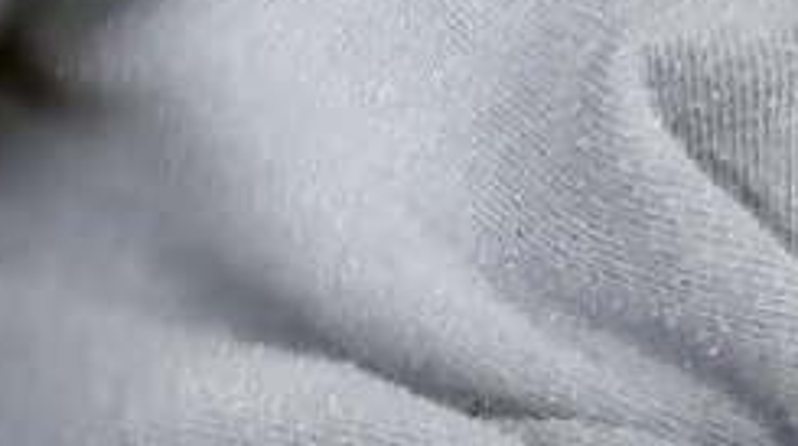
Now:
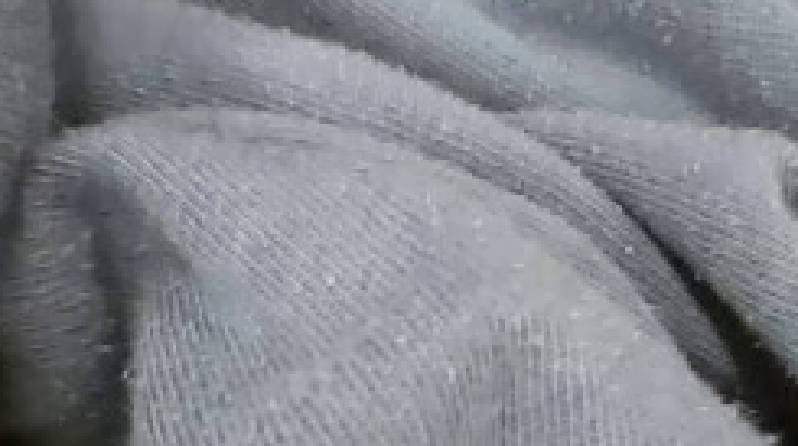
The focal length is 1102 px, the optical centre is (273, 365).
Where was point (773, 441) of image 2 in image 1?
out of view
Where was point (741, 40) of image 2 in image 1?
out of view
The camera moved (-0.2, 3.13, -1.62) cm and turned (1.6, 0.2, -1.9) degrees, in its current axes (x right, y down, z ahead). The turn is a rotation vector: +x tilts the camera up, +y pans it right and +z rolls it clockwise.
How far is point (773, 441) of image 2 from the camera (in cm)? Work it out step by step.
Same point in image 1: out of view, so can't triangulate
Depth ≈ 9.4 cm
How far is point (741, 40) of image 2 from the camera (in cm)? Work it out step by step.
Same point in image 1: out of view, so can't triangulate
Depth ≈ 9.6 cm
